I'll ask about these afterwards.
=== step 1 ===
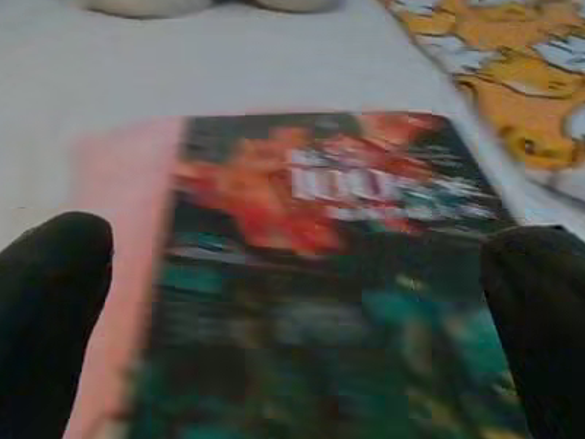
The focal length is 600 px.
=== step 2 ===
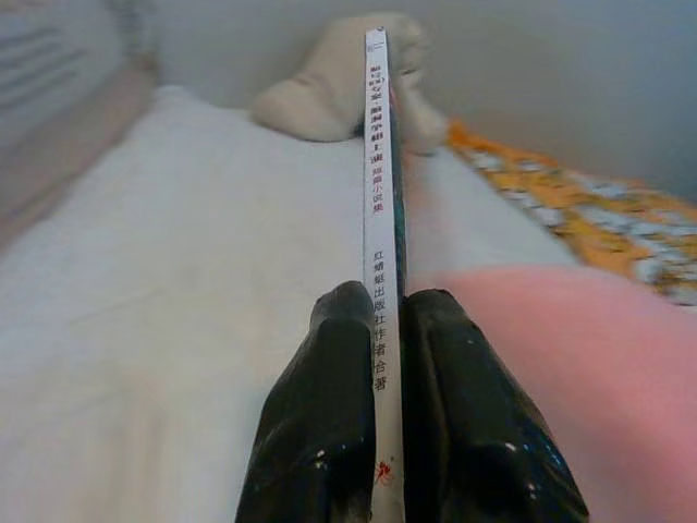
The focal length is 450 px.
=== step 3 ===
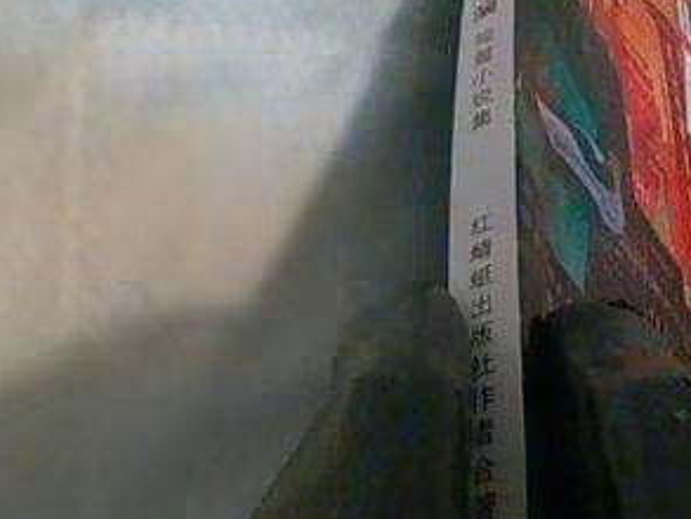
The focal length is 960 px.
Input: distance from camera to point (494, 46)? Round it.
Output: 0.13 meters
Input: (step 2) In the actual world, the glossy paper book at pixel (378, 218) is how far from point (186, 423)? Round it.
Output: 0.29 meters
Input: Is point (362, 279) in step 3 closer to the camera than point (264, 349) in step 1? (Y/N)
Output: Y
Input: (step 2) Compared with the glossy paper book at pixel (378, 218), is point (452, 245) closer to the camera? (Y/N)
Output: N
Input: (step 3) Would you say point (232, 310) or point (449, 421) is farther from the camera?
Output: point (232, 310)
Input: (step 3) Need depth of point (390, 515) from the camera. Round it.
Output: 0.06 meters
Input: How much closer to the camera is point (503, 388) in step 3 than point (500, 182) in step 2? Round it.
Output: 0.95 meters
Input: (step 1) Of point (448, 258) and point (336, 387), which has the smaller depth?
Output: point (336, 387)
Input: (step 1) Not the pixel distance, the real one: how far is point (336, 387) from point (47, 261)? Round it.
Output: 0.13 meters
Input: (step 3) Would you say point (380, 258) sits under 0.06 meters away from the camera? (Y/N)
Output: N
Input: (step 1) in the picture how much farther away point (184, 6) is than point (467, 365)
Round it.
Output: 0.81 meters
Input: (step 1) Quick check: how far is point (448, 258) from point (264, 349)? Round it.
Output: 0.08 meters
